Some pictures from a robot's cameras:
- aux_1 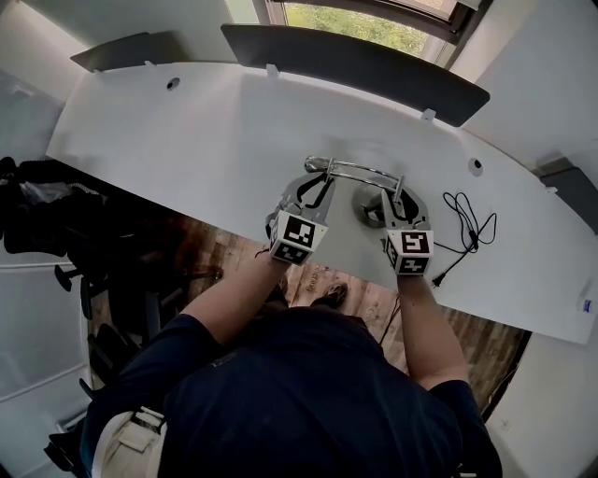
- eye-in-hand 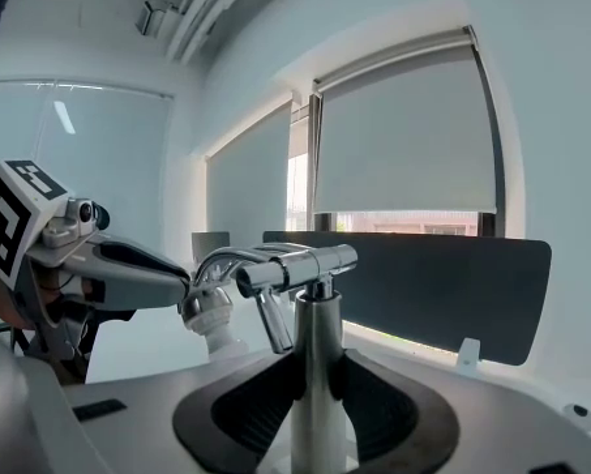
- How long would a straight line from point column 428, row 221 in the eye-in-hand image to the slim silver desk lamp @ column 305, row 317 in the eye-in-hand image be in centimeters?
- Around 75.7 centimeters.
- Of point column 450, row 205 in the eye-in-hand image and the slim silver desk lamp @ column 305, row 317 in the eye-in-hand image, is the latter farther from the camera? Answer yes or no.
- No.
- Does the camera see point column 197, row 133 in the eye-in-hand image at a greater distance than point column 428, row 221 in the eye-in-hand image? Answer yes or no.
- Yes.
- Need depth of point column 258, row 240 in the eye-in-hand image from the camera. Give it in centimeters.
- Around 116.6 centimeters.
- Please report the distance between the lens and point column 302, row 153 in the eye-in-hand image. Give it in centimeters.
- Around 99.1 centimeters.
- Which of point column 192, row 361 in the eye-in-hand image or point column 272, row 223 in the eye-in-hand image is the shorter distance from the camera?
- Point column 192, row 361 in the eye-in-hand image.
